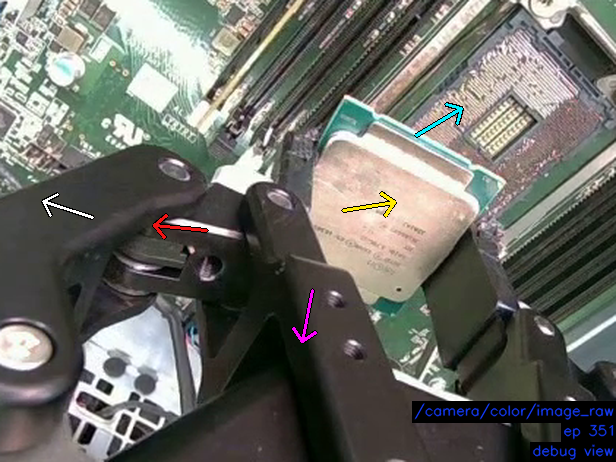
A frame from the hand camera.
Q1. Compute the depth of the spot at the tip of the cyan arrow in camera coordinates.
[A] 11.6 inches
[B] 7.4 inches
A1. B

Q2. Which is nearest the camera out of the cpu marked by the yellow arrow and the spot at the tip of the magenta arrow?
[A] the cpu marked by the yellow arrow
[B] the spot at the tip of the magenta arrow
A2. B

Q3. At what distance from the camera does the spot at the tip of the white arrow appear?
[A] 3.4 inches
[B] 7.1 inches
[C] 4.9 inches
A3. A

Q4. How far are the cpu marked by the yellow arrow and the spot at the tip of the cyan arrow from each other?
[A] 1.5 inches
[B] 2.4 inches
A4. B

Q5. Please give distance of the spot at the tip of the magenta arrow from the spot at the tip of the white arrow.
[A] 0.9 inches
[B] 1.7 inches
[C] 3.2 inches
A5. B

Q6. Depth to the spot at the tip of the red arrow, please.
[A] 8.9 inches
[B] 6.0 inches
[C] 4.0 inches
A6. C

